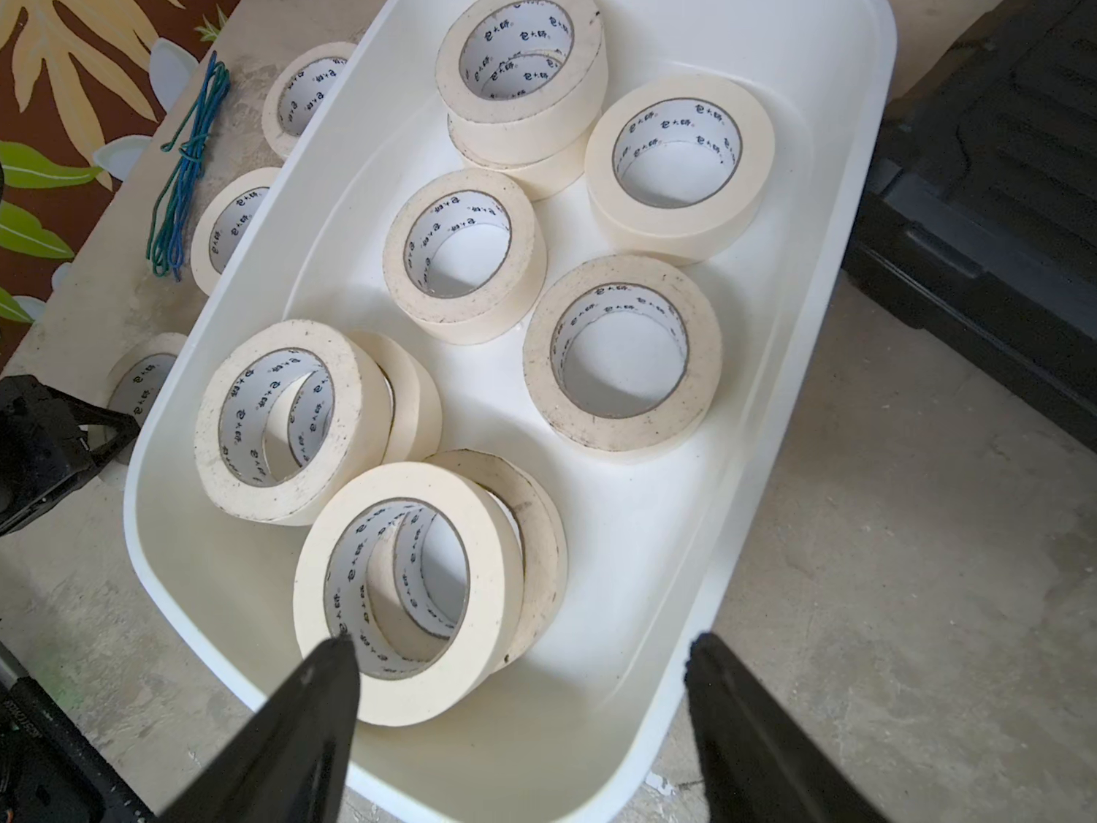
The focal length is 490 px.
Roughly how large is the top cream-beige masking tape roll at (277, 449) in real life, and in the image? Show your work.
Actual size ≈ 12.2 cm
Edge pixels: (206, 493), (367, 354)
Size in pixels = √((367 − 206)² + (493 − 354)²) = 213 px
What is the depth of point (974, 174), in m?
0.232
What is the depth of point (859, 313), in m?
0.300
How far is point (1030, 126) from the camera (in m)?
0.233
